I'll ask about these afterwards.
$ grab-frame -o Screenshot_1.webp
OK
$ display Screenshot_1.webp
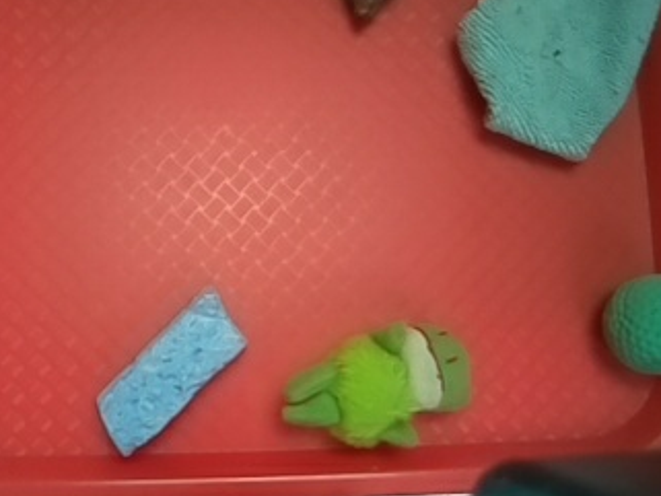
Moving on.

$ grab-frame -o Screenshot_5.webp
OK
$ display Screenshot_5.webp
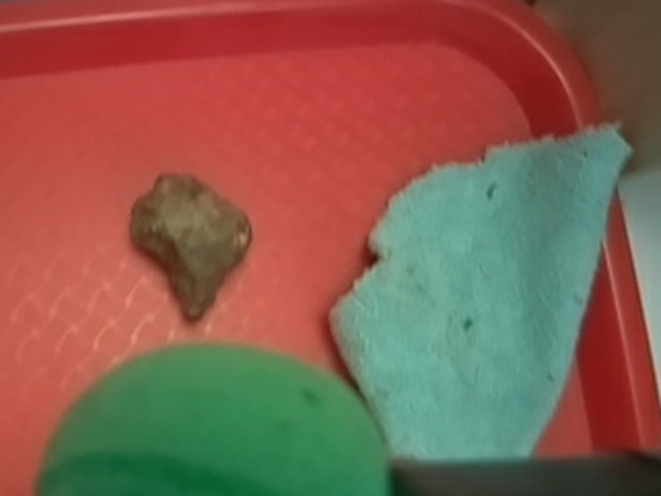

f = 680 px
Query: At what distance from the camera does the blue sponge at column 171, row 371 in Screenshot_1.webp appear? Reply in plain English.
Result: Looks like 25.8 centimeters.
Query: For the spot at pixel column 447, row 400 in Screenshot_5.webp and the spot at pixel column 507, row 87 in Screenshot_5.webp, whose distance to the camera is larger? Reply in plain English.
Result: Farther: the spot at pixel column 507, row 87 in Screenshot_5.webp
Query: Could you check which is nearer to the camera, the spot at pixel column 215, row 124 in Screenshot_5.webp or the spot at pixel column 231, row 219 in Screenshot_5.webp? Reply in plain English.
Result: The spot at pixel column 231, row 219 in Screenshot_5.webp sits closer.
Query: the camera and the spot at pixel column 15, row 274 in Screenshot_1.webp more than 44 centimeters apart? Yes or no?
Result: no
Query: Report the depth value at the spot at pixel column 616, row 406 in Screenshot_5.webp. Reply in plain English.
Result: Around 22.8 centimeters.
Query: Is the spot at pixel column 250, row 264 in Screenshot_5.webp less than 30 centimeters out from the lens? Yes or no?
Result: yes
